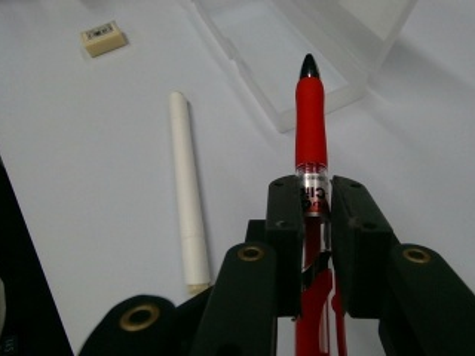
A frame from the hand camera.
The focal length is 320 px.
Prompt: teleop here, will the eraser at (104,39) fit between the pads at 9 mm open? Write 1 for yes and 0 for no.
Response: 0

